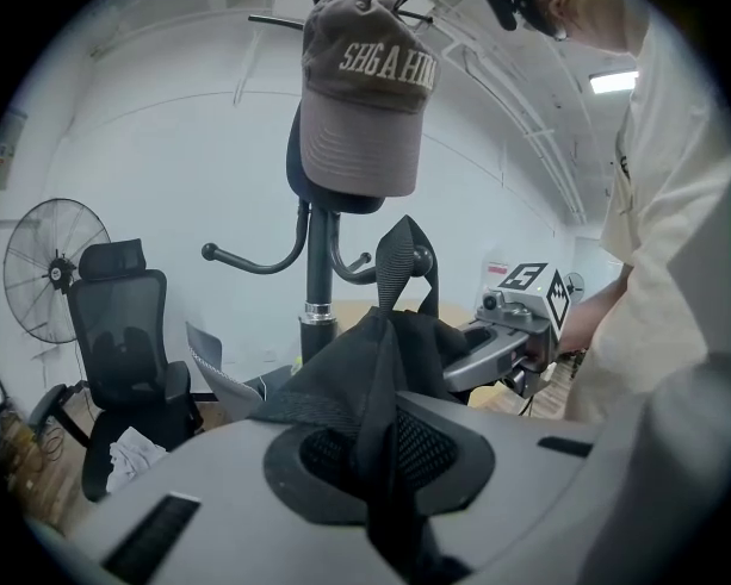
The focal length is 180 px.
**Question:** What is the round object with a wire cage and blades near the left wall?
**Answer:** It is a large fan.

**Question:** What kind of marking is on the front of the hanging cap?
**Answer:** White capital letters

**Question:** distance from the coat rack at (316, 260) to the surface at (280, 344)?
**Answer:** That's roughly 116.1 cm.

**Question:** The surface at (280, 344) closer than 50 cm to the lens? Answer yes or no.
**Answer:** No

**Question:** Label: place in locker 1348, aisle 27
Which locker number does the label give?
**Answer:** The label gives locker 1348.

**Question:** Which is nearer to us in this shot, the surface at (483, 176) or the surface at (310, 165)?
**Answer:** Looks like the surface at (310, 165).

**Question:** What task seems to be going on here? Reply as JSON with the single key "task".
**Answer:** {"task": "handling a black strapped item at a coat rack"}

**Question:** Which is the more distant of the surface at (330, 198) and the coat rack at (316, 260)?
**Answer:** Looks like the coat rack at (316, 260).

